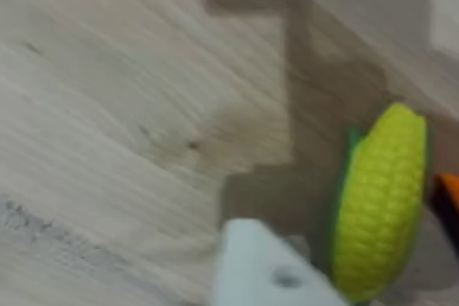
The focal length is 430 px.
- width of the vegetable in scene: 0.032 metres
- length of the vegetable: 0.087 metres
